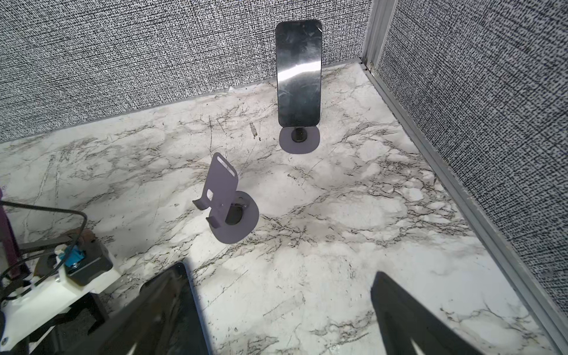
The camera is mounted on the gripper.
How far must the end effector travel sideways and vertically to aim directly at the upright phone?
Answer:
Shift 3.3 centimeters right and 7.7 centimeters up.
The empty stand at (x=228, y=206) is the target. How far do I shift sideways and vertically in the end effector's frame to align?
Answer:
You'd move 6.6 centimeters left and 6.9 centimeters down.
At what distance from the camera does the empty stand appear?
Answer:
26.7 centimeters from the camera.
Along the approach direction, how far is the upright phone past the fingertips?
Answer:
29.2 centimeters.
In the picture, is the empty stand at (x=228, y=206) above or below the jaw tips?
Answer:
The empty stand at (x=228, y=206) appears above the jaw tips in the picture.
